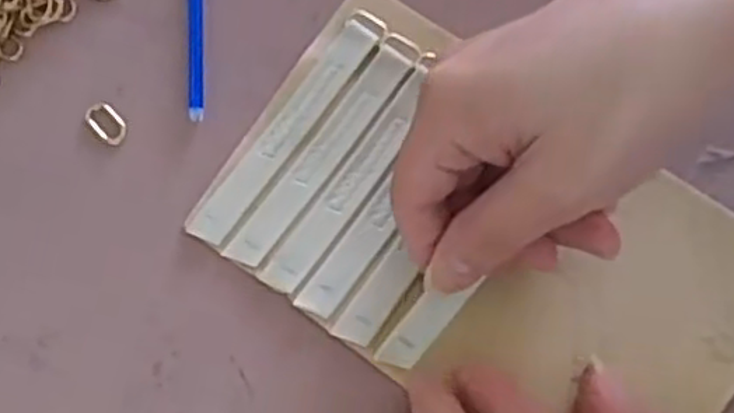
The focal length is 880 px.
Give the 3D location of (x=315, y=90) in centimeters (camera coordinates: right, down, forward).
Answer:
(-1.9, -4.3, 32.7)

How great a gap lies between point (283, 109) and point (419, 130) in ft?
0.24

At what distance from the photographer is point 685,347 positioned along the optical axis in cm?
31.9

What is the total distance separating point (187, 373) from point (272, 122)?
9.5cm

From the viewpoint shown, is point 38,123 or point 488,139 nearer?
point 488,139

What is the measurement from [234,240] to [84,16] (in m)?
0.11

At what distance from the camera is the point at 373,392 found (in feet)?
0.99

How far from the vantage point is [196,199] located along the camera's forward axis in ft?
1.03

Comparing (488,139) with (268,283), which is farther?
(268,283)

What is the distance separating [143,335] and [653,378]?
0.17 meters

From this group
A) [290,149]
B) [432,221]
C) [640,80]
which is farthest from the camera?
[290,149]

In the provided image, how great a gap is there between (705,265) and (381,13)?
0.15m

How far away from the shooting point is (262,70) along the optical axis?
1.089 ft

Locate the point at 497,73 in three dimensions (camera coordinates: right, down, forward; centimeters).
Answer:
(3.7, -3.8, 25.8)

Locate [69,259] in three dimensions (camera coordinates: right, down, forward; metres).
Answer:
(-0.105, 0.019, 0.303)

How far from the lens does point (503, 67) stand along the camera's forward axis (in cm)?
25.9

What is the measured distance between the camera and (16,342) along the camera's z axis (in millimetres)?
295

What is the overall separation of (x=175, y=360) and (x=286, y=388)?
0.128 ft

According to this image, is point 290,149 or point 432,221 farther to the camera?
point 290,149

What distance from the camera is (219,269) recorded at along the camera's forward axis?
308mm

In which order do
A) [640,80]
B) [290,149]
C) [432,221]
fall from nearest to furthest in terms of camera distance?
[640,80], [432,221], [290,149]

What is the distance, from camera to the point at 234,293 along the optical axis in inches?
12.06

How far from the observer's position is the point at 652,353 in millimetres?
317
